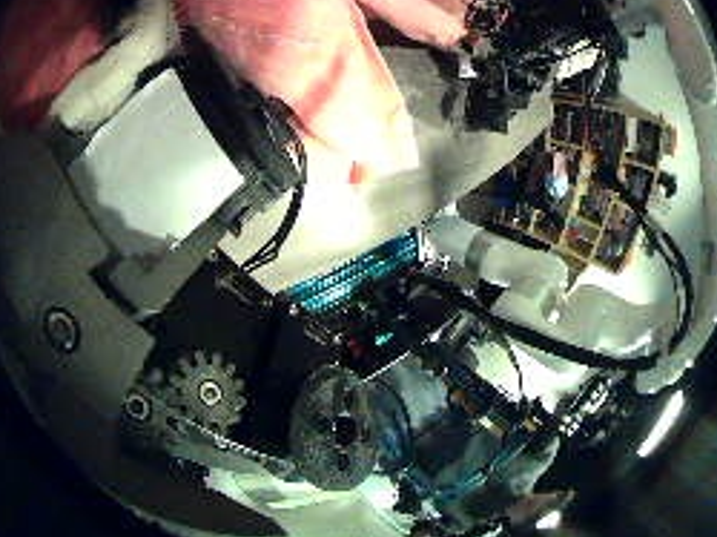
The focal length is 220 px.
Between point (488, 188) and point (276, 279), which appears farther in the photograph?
point (488, 188)

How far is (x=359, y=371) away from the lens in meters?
0.45

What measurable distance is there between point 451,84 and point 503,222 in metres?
2.57

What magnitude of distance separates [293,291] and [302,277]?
0.14m

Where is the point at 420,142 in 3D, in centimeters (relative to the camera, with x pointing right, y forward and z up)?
(9.0, 26.1, 17.0)

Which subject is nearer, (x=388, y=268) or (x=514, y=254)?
(x=514, y=254)

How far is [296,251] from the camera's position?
0.27 m

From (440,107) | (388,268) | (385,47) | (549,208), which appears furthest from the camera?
(549,208)

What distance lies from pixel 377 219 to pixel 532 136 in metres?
0.57

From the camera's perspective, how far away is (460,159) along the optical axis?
0.32m

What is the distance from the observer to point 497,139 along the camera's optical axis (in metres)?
0.35

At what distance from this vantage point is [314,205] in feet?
0.79

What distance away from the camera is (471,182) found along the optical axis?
0.37m

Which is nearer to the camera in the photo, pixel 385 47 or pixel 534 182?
pixel 385 47

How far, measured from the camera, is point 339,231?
28.2 cm

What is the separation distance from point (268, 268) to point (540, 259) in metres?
0.43

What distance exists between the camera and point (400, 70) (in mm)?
184

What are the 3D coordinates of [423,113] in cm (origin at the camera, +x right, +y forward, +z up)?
(9.2, 23.5, 20.2)

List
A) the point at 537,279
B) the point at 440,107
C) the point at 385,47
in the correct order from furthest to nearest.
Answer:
the point at 537,279
the point at 440,107
the point at 385,47

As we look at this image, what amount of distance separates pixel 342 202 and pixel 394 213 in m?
0.09

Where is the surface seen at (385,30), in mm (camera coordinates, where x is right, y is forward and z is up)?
(35, 143, 259)

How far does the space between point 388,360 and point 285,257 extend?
0.30m

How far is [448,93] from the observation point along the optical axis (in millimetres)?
234
